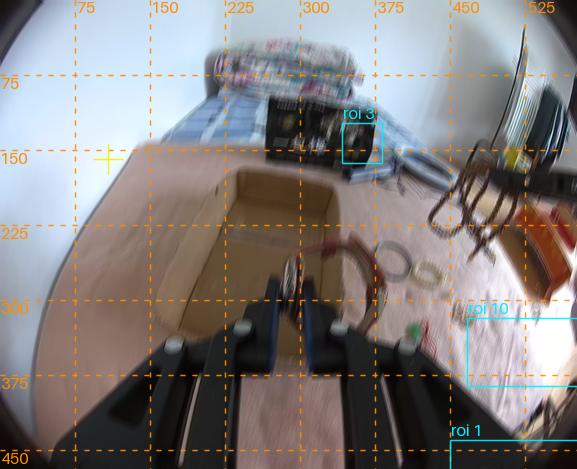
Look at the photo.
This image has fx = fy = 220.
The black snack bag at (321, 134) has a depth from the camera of 44 cm.
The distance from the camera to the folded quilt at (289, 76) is 90 cm.
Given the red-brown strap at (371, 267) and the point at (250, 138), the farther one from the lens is the point at (250, 138).
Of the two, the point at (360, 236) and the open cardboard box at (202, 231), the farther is the point at (360, 236).
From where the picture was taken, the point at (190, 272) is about 24 cm away.
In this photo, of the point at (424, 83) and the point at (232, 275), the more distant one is the point at (424, 83).
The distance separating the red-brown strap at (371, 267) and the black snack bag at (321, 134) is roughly 39 cm.
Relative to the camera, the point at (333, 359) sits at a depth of 6 cm.
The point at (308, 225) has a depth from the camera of 35 cm.
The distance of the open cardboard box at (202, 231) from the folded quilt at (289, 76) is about 98 cm.
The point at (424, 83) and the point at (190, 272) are 194 cm apart.
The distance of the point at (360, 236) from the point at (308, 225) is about 9 cm.
